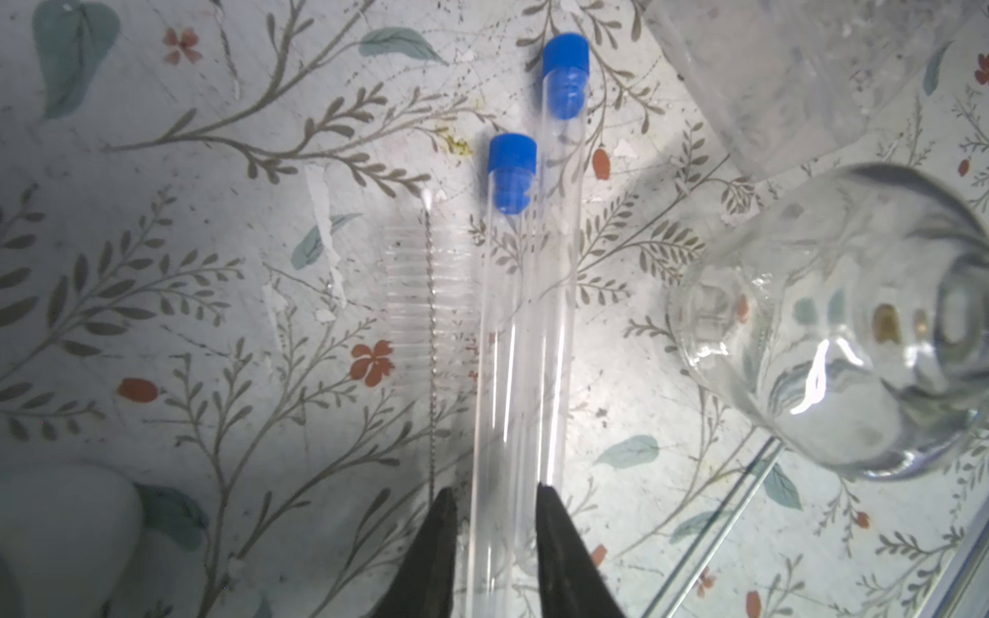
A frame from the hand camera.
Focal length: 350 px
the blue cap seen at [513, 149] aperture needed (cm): 1.3
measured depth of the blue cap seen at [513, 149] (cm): 10.5
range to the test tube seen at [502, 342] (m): 0.117
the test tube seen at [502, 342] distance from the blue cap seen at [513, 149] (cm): 5.7
